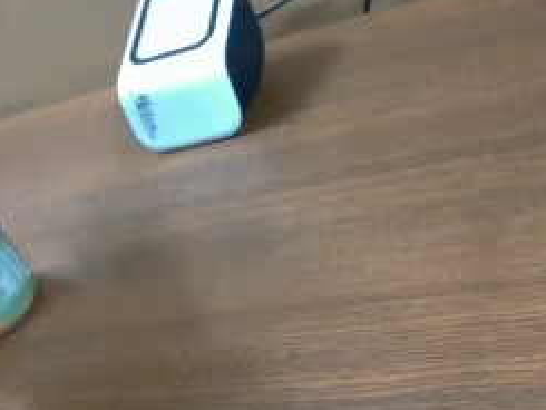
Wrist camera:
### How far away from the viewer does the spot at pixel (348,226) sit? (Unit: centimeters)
About 38.2 cm.

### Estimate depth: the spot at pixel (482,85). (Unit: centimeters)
43.7 cm from the camera.

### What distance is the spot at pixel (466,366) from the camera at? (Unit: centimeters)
Roughly 28.3 cm.

